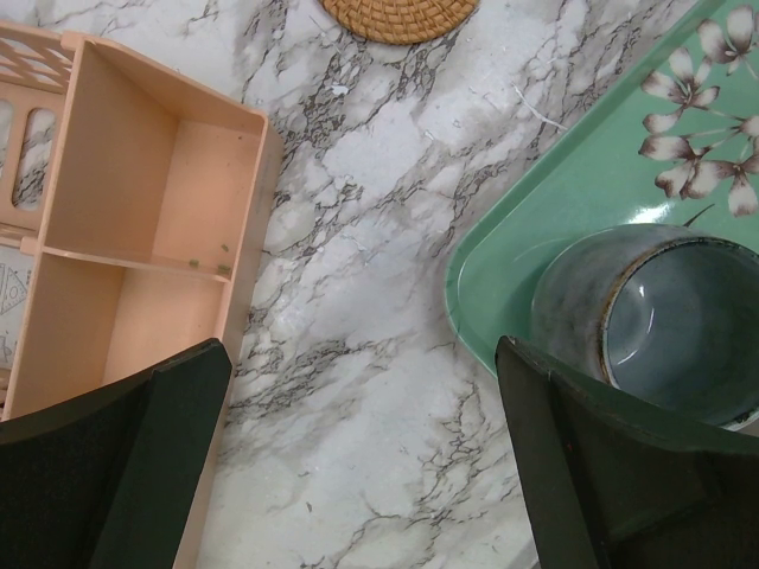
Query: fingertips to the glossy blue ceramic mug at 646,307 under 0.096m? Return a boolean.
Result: False
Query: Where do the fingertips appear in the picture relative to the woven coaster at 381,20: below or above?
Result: In the picture, the fingertips are below the woven coaster at 381,20.
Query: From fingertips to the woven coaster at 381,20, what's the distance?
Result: Estimated at 20.2cm.
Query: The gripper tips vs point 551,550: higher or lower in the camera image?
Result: The gripper tips are higher in the camera image.
